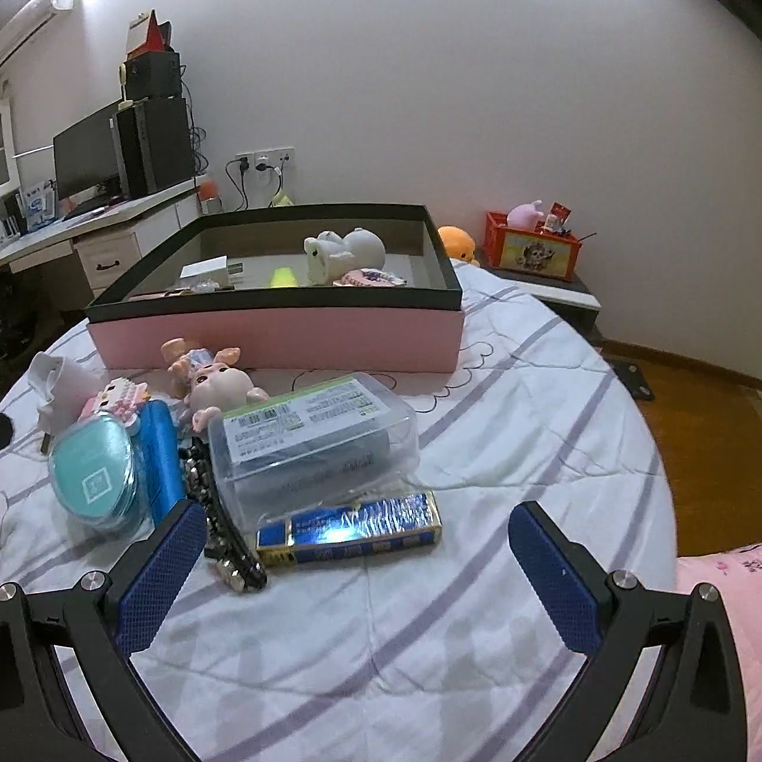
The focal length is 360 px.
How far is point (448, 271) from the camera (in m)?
0.238
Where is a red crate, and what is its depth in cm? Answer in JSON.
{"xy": [516, 249], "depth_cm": 105.6}
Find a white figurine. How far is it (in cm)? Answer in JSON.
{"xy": [331, 255], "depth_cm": 28.1}
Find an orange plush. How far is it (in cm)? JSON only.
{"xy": [458, 244], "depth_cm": 101.8}
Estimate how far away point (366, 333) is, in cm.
22.0
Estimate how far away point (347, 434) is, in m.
0.148
